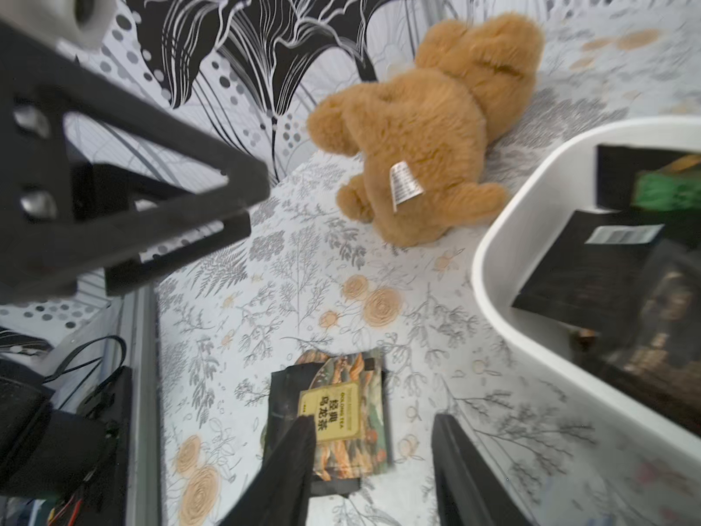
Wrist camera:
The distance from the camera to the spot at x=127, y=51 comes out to 0.431 m.
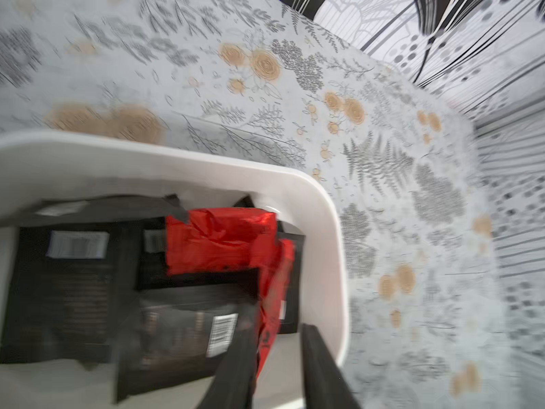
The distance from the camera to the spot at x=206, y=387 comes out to 0.167 m.
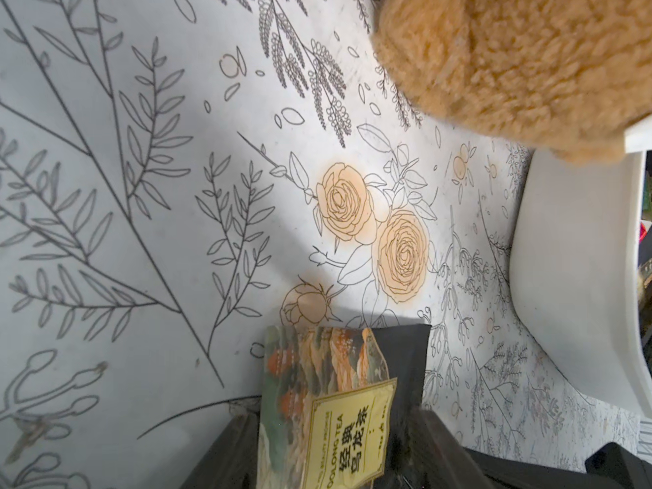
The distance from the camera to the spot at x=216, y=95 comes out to 0.092 m.
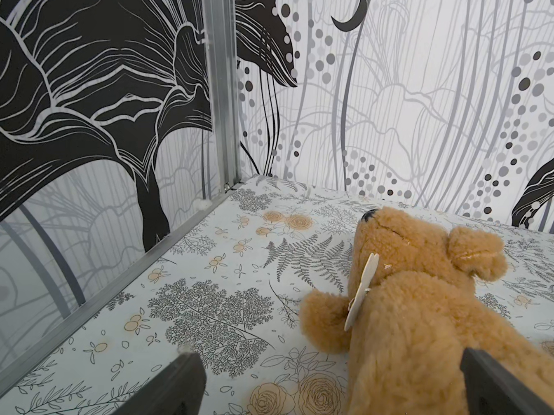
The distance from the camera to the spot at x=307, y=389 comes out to 0.217 m.
